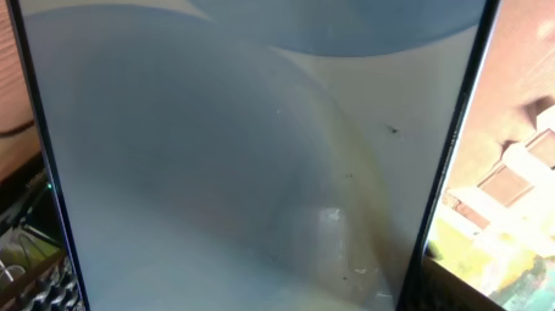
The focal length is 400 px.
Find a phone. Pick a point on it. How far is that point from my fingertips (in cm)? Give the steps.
Where the fingertips would meet: pixel (244, 269), depth ~ 9.5 cm
Phone: pixel (254, 40), depth ~ 6.3 cm
Forward = object depth - fingertip depth = 6.3 - 9.5 = -3.2 cm
Right of the fingertips ~ 0.2 cm
Down from the fingertips ~ -4.8 cm
Total distance = sqrt(forward**2 + right**2 + down**2) = sqrt((-3.2)**2 + 0.2**2 + (-4.8)**2) = 5.8 cm
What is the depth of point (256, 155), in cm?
7.1
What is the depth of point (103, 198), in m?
0.075
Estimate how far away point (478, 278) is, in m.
1.065
